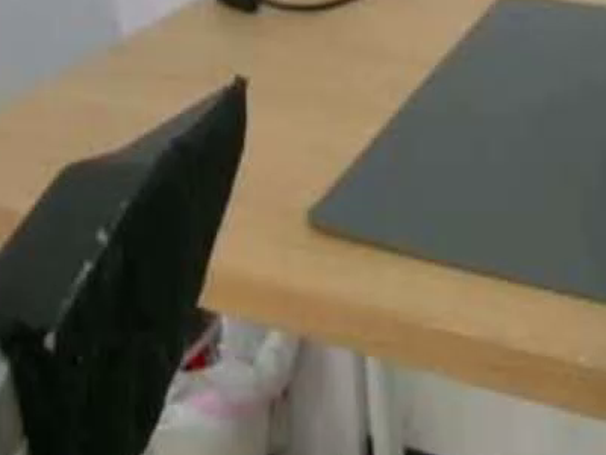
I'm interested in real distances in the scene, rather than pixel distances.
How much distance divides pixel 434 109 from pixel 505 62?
0.09m

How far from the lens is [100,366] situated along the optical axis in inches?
3.74

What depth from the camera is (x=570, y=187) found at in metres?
0.41

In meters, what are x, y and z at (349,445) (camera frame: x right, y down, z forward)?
(0.086, 0.281, 1.329)

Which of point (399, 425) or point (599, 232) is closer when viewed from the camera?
point (599, 232)

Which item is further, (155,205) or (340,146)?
(340,146)

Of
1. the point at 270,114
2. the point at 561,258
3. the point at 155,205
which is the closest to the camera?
the point at 155,205

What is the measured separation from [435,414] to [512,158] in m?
0.88

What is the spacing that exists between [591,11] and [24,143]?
460mm

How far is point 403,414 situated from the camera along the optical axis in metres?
1.30

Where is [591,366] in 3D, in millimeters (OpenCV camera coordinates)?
(124, 46, 308)

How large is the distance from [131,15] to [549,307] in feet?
3.34

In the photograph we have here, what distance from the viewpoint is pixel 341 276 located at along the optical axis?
38.1 cm

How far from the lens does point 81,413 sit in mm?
92

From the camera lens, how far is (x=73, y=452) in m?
0.09

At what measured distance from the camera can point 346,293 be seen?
37.2cm

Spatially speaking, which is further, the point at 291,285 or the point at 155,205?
the point at 291,285

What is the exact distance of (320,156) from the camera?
48.0cm

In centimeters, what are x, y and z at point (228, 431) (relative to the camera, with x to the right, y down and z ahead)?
(-9.6, 20.9, 109.6)

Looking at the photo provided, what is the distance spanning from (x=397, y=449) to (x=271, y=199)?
87.5 centimetres

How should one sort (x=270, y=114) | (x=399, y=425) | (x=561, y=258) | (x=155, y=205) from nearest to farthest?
1. (x=155, y=205)
2. (x=561, y=258)
3. (x=270, y=114)
4. (x=399, y=425)

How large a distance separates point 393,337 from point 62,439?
282mm

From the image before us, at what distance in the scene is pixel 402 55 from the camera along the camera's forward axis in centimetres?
59.6
